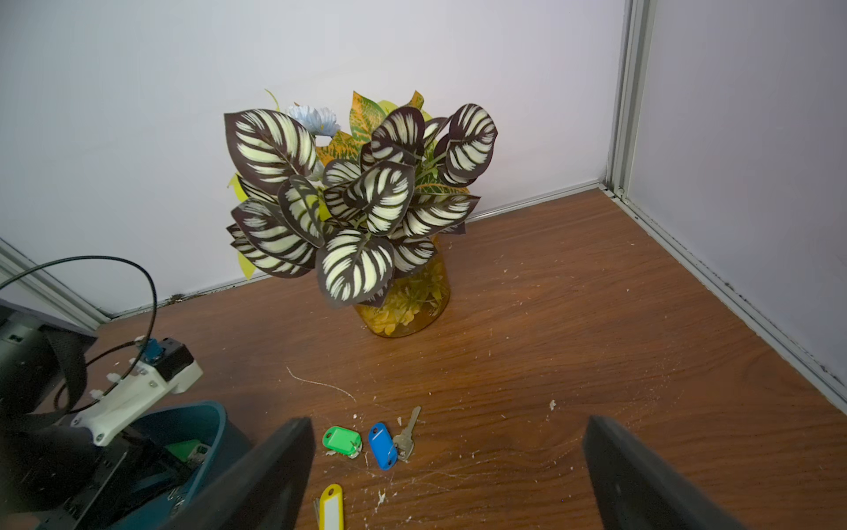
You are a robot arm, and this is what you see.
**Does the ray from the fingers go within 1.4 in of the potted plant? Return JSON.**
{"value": false}

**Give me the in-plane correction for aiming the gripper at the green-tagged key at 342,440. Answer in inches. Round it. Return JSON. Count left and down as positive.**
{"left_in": 4, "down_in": 9}

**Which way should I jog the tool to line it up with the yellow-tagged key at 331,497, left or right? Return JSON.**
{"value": "left"}

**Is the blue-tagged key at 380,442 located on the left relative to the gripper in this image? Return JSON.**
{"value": true}

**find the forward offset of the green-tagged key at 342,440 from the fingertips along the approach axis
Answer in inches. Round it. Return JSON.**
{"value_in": 6}

